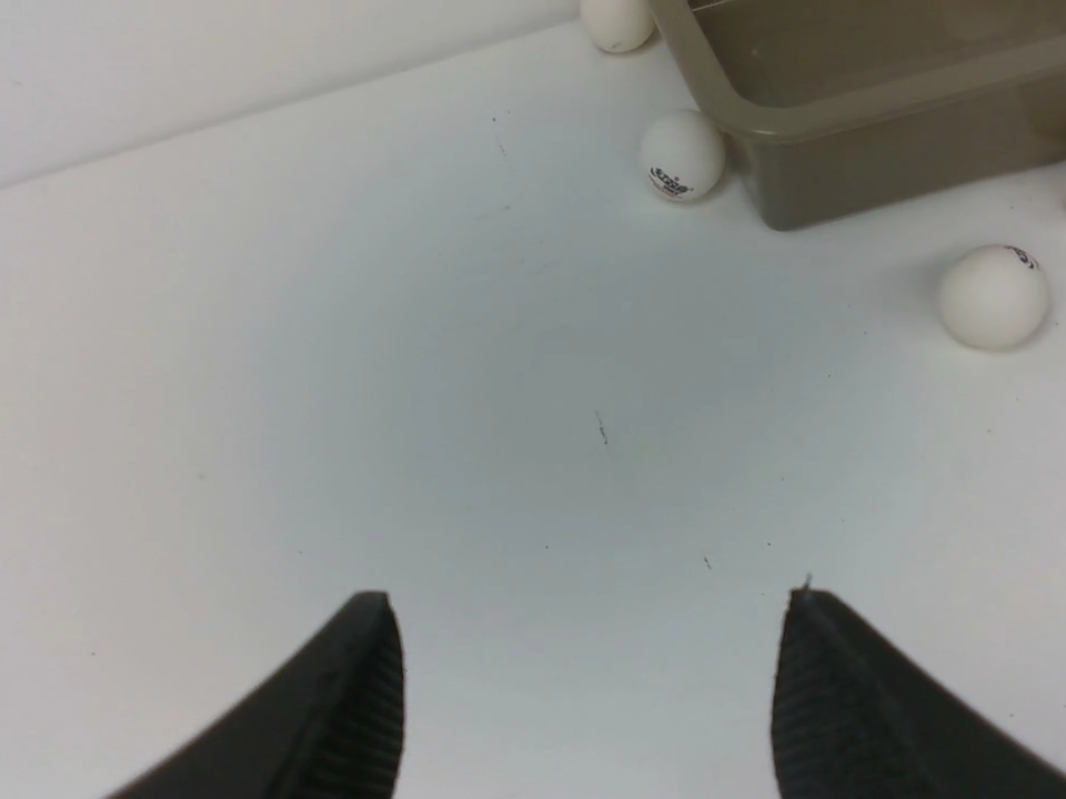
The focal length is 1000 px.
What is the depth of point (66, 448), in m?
0.43
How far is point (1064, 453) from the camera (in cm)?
37.5
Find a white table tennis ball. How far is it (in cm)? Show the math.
Pixel: (993, 297)
Edges: (994, 245), (994, 350)
Size in the image = 350 - 245 = 105 px
Real size ≈ 4.0 cm
Depth = focal length · real size / size in the image = 1000 · 4.0 / 105 = 38.1 cm
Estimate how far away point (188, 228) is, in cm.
50.2
